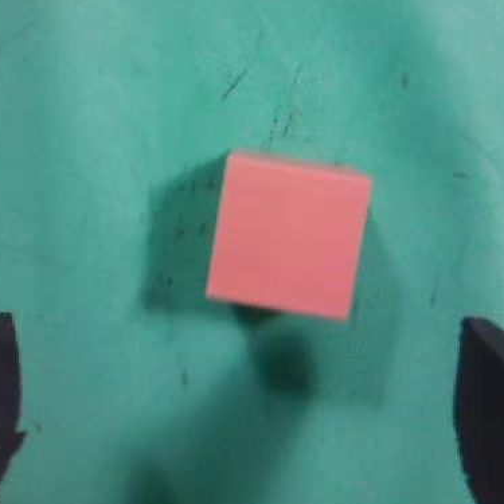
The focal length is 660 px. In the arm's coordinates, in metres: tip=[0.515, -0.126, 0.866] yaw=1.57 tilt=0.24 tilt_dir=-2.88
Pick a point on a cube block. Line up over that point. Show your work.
Cube block: at (290, 231)
Where the gripper would land: (238, 279)
Gap right in the picture ≈ 0.012 m
Gap up in the picture ≈ 0.010 m
Picture right, in the arm's axes = (cos(yaw), sin(yaw)) = (cos(1.57), sin(1.57)) = (0.001, 1.000)
Picture up, in the arm's axes = (-sin(yaw), cos(yaw)) = (-1.000, 0.001)
Move = gap right × picture right + gap up × picture up = 0.012 × (0.001, 1.000) + 0.010 × (-1.000, 0.001) = (-0.010, 0.012) m
Target = tip + move = (0.515, -0.126) + (-0.010, 0.012) = (0.505, -0.114) m
Distance to move = √((-0.010)² + 0.012²) = 0.016 m
Lined up to begin with (within 0.02 m)? 0.016 < 0.02, so yes
